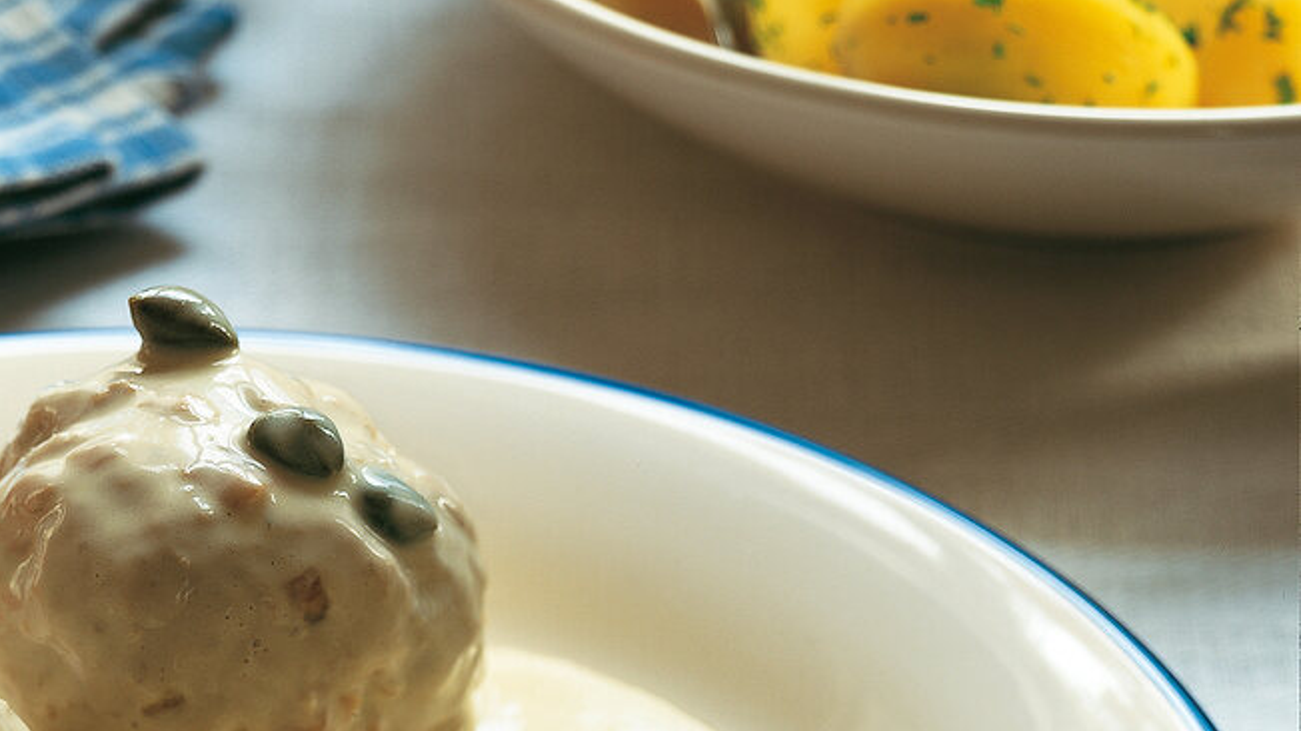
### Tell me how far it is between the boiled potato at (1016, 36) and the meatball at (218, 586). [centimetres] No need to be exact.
About 15 centimetres.

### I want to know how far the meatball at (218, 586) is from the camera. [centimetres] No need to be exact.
The meatball at (218, 586) sits about 37 centimetres away.

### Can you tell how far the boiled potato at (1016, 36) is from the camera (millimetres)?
It's about 464 millimetres away.

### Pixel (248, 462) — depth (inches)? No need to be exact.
Close to 15 inches.

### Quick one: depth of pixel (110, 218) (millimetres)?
About 534 millimetres from the camera.

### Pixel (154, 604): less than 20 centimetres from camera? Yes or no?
No.

